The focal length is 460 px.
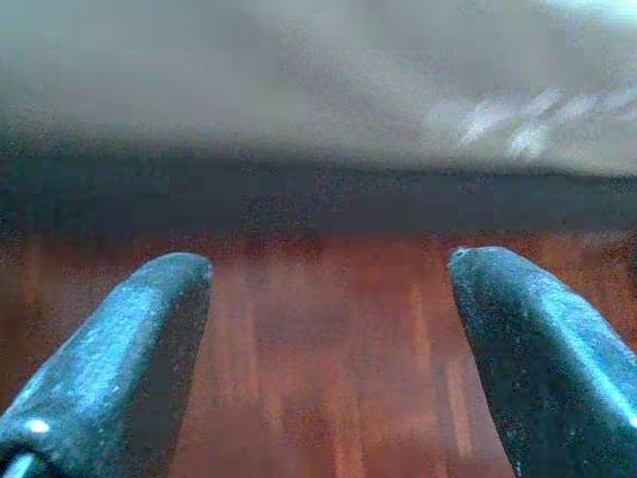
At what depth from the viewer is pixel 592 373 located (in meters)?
0.058

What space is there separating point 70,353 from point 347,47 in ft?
0.666

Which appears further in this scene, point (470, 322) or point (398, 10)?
point (398, 10)

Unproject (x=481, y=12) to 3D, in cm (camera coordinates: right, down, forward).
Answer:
(8.2, -11.3, 22.8)

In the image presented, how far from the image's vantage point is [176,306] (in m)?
0.075

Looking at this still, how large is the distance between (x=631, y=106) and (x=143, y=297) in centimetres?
39.4

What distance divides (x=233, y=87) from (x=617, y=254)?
2.717 ft

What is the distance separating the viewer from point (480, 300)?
0.087m

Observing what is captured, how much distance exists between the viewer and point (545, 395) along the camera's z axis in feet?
0.213

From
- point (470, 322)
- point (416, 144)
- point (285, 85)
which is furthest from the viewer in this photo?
point (416, 144)

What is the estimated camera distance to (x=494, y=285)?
8.1cm

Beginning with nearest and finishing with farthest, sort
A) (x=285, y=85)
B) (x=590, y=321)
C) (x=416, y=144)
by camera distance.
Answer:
1. (x=590, y=321)
2. (x=285, y=85)
3. (x=416, y=144)

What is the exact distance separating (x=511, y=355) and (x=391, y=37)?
0.194 meters

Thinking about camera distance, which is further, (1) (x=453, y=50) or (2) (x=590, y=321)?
(1) (x=453, y=50)

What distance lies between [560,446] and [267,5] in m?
0.189

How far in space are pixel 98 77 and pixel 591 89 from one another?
308mm

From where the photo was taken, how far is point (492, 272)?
0.083 metres

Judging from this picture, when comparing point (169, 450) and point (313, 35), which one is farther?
point (313, 35)

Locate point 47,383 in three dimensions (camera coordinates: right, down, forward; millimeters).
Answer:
(-34, 18, 56)

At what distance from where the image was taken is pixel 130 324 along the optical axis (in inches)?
2.53

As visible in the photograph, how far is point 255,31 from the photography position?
0.201 meters

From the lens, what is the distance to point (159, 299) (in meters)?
0.071

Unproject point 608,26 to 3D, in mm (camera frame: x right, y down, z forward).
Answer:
(164, -120, 258)
